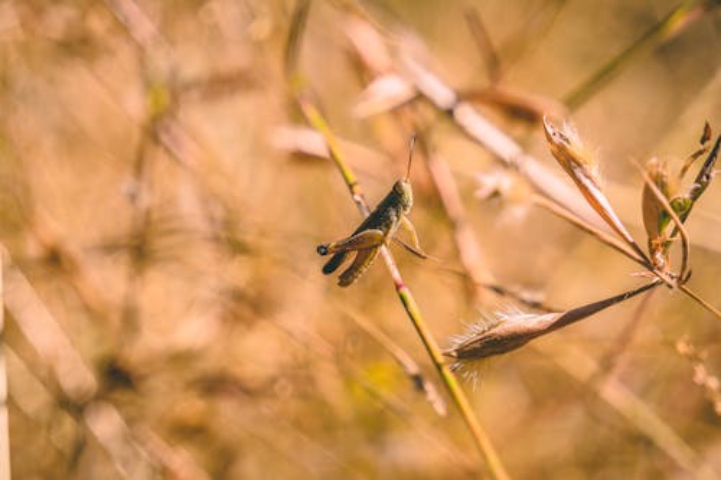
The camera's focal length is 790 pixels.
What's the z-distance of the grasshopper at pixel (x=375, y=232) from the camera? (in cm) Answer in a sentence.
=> The grasshopper at pixel (x=375, y=232) is at a depth of 10.4cm.
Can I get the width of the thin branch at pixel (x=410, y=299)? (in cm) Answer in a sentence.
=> The estimated width of the thin branch at pixel (x=410, y=299) is 0.2cm.
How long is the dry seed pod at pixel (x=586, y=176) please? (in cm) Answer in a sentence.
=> The maximum extent of the dry seed pod at pixel (x=586, y=176) is roughly 2.3cm.
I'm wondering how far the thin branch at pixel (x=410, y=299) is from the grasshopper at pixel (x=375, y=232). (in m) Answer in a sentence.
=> The estimated distance from the thin branch at pixel (x=410, y=299) to the grasshopper at pixel (x=375, y=232) is 0.013m.
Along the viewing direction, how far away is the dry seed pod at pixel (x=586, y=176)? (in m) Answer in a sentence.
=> The dry seed pod at pixel (x=586, y=176) appears at a camera distance of 0.107m.
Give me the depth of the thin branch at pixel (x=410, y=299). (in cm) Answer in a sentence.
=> In camera coordinates, the thin branch at pixel (x=410, y=299) has a depth of 11.1cm.
